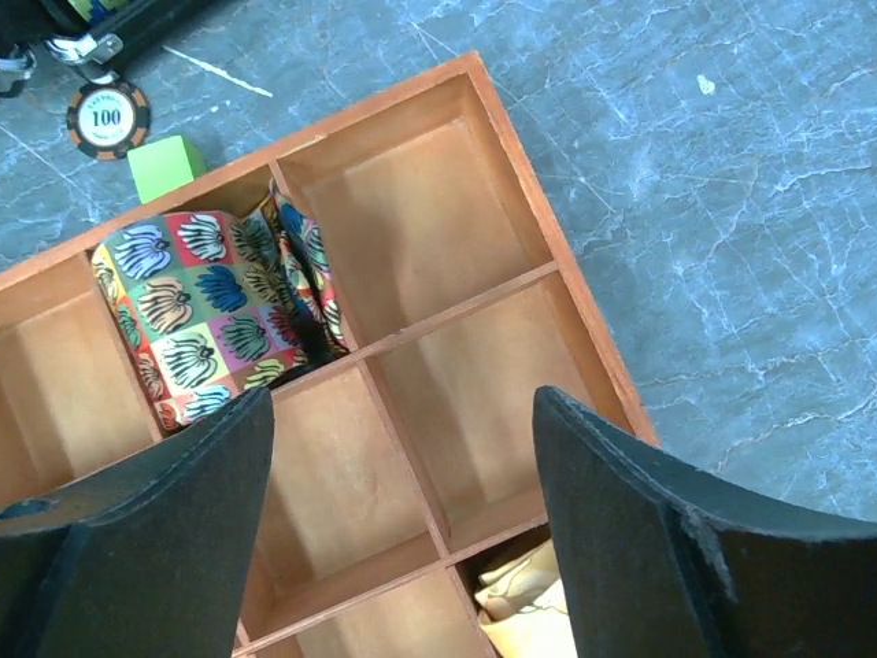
Quick check: is the chip less than 0.09 m wide?
[A] Yes
[B] No
Answer: [A] Yes
Imagine sliding the chip at pixel (110, 119) to where the green cube at pixel (166, 163) is: how far left/right, up/down and forward/back does it go, by the camera's axes?
[A] left 0.036 m, down 0.027 m, back 0.023 m
[B] left 0.036 m, up 0.027 m, back 0.023 m
[C] right 0.036 m, up 0.027 m, back 0.023 m
[D] right 0.036 m, down 0.027 m, back 0.023 m
Answer: [D] right 0.036 m, down 0.027 m, back 0.023 m
